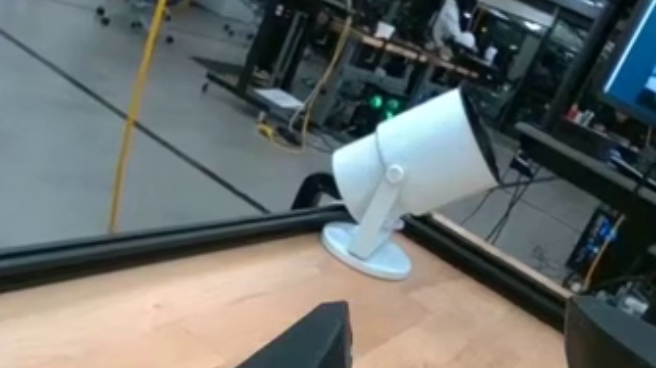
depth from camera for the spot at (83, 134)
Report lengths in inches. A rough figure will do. 119 in.
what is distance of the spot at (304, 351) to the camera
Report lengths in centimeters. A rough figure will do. 8 cm.
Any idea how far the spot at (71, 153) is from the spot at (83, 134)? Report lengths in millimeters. 260 mm.
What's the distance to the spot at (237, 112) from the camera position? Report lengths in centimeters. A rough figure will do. 451 cm.
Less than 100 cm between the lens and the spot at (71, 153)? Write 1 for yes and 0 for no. 0
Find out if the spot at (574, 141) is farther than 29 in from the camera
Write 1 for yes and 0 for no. 1
